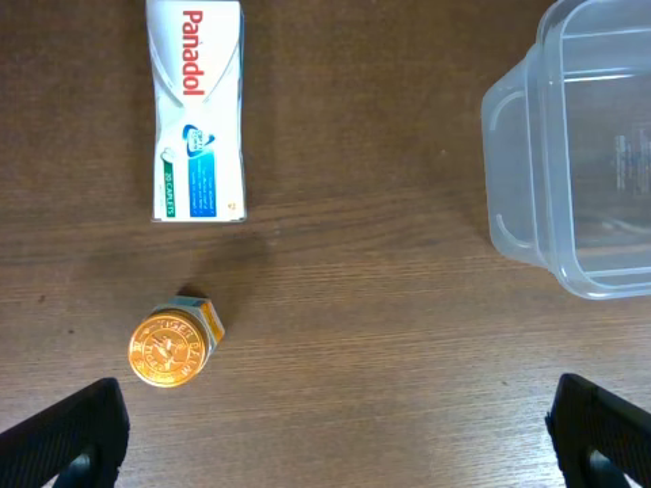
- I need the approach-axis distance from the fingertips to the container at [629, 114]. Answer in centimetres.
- 23.0 centimeters
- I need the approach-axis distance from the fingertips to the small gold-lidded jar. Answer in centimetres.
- 10.8 centimeters
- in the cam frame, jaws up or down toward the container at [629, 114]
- up
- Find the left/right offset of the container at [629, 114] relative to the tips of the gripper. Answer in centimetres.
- right: 19.2 centimeters
